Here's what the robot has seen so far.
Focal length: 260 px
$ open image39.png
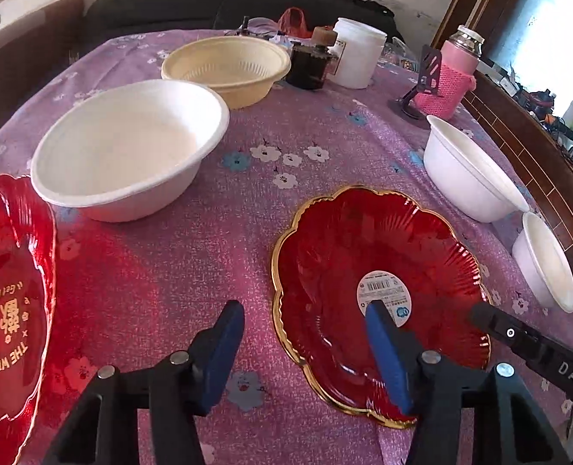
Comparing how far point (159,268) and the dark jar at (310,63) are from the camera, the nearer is point (159,268).
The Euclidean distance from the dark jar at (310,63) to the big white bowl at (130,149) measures 25.0 cm.
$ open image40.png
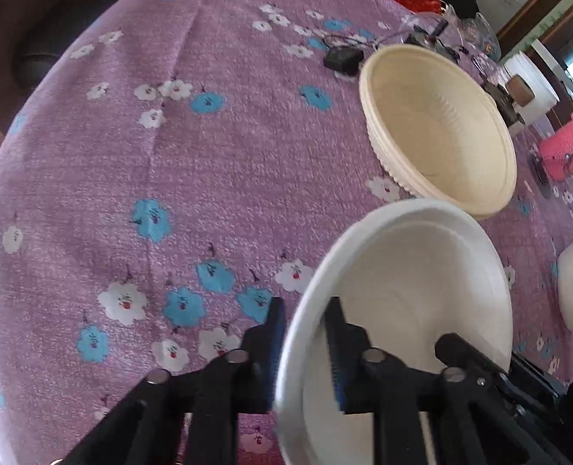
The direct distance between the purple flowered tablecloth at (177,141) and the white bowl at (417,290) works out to 17.3 cm.
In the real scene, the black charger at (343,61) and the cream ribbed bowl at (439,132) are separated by 10.6 cm, point to point.
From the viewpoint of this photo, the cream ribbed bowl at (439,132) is 19.5 cm away.
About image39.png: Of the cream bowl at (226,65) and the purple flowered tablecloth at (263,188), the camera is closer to the purple flowered tablecloth.
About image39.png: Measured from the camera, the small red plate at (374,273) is 17.7 cm away.
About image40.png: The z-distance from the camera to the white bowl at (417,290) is 13.9 cm.
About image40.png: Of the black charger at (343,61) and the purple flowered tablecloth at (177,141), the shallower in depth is the purple flowered tablecloth.
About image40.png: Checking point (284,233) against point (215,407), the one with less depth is point (215,407).
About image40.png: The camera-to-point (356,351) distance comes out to 8.3 cm.
